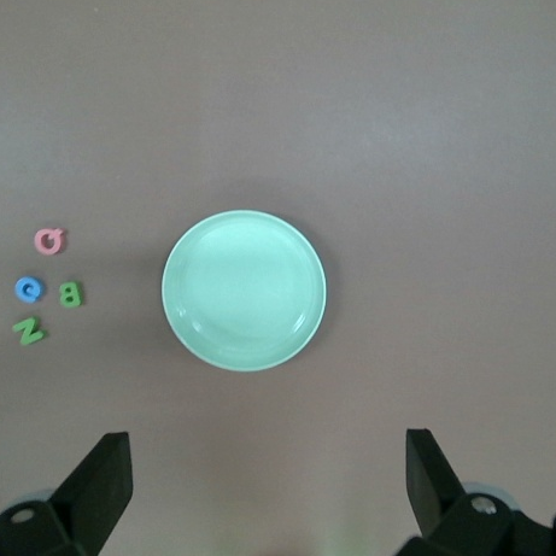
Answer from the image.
Input: In image terms, is the green plate seen at <244, 281> left of the end effector? Write 1 for yes and 0 for no.
Output: 1
Input: How far in the gripper's pointing direction does the green plate seen at <244, 281> lie beyond the fingertips? Report lengths in inches.
Output: 16.6 inches
